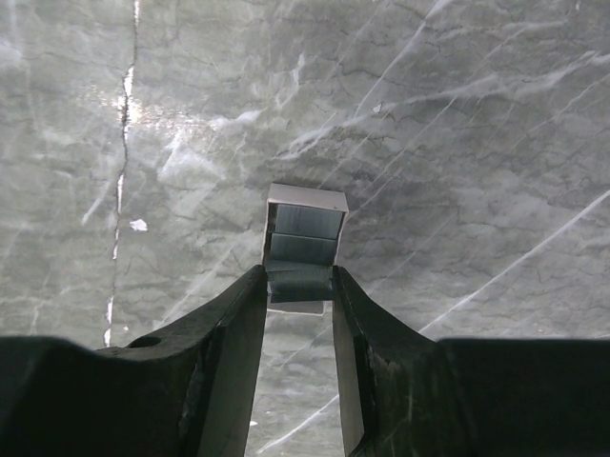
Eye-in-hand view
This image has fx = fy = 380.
> How far back from the lens is the surface at x=492, y=157?
1. 9.2 cm
2. 14.4 cm
3. 5.9 cm
2
> Is the surface at x=47, y=177 set back farther from the camera than the surface at x=540, y=29?
1. No
2. Yes
2
> Check whether the distance from the camera to the surface at x=22, y=95 exceeds 6.8 cm.
1. No
2. Yes
2
> Guess how far the surface at x=17, y=69 is from the lens.
1. 7.3 cm
2. 12.3 cm
2
> Which is closer: the surface at x=296, y=418, the surface at x=504, y=271?
1. the surface at x=504, y=271
2. the surface at x=296, y=418
1
> Judging from the image, how far is the surface at x=22, y=95 from the surface at x=17, y=69?
0.9 cm
